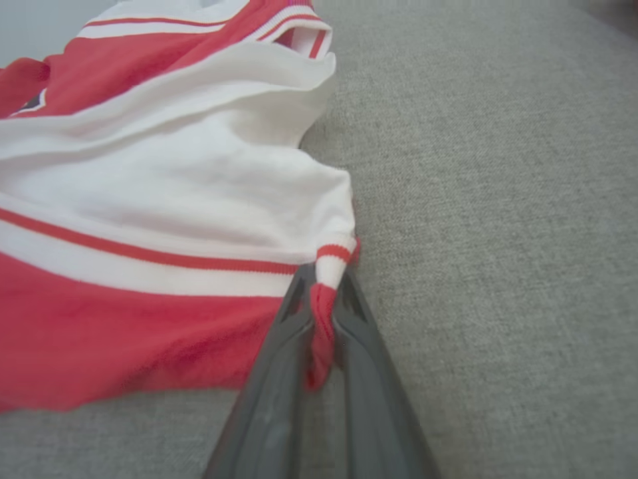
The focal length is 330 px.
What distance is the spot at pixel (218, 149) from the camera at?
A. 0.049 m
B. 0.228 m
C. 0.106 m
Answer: C
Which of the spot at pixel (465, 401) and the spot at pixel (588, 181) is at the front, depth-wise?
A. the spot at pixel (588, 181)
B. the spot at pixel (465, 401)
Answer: B
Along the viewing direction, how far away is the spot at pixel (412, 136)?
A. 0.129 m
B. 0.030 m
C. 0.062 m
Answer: A
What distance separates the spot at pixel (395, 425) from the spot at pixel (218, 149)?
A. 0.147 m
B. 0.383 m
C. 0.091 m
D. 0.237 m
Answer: C
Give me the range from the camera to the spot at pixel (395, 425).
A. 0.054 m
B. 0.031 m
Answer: A
